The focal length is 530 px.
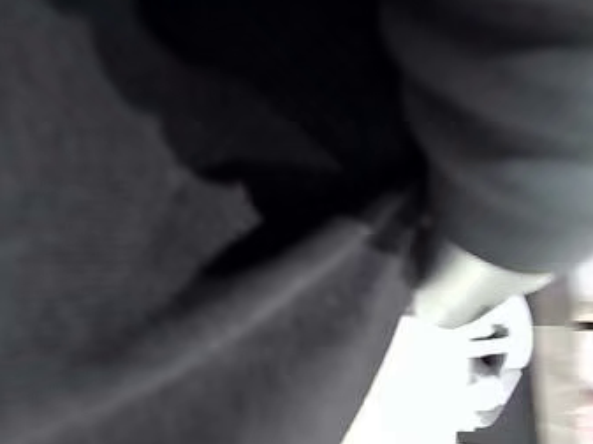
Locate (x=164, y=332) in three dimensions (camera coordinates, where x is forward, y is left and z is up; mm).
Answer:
(97, 25, -20)

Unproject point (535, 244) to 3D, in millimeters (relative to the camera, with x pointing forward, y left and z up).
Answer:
(100, -43, -4)

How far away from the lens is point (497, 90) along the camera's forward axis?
0.081m

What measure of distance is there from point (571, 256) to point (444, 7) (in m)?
0.052

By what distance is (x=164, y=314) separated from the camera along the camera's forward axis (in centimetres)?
9.9

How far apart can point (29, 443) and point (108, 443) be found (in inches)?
0.49

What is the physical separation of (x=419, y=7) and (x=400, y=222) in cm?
5.0

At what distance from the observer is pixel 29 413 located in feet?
0.278

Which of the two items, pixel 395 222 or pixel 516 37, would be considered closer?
pixel 516 37

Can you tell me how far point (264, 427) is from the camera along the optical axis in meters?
0.105

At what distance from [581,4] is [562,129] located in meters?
0.020

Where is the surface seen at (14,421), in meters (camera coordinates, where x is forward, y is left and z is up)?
(0.084, 0.046, -0.033)

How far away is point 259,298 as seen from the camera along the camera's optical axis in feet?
0.344

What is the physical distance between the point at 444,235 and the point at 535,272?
0.060 ft

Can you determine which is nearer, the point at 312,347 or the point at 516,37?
the point at 516,37

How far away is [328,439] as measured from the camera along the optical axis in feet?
0.395

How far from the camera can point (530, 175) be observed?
0.090 meters

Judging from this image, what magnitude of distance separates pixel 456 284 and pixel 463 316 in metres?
0.017

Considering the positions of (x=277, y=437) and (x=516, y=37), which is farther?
(x=277, y=437)

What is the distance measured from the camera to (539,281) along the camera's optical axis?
11.6 cm

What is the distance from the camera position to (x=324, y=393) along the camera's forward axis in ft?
0.372
